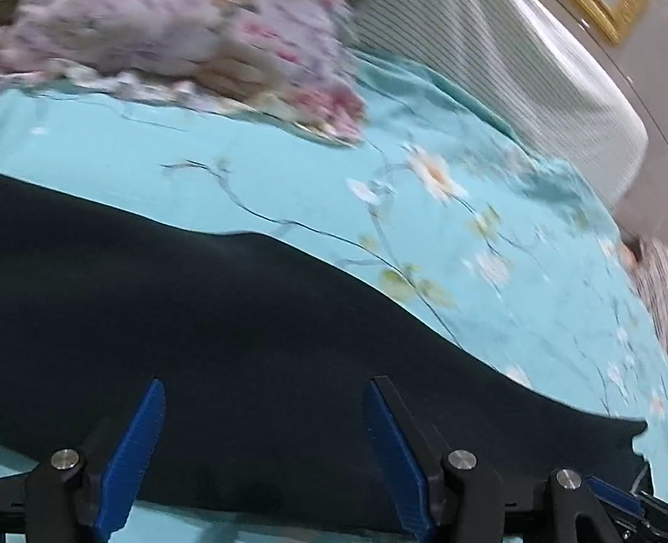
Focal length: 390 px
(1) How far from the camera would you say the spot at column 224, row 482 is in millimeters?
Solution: 150
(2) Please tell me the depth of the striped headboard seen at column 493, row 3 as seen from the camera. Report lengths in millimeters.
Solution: 461
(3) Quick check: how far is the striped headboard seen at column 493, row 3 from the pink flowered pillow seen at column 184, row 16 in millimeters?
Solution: 461
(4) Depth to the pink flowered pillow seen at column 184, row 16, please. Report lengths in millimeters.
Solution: 297
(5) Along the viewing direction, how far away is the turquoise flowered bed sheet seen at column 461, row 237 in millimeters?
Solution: 438
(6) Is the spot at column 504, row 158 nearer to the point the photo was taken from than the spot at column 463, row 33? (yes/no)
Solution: No
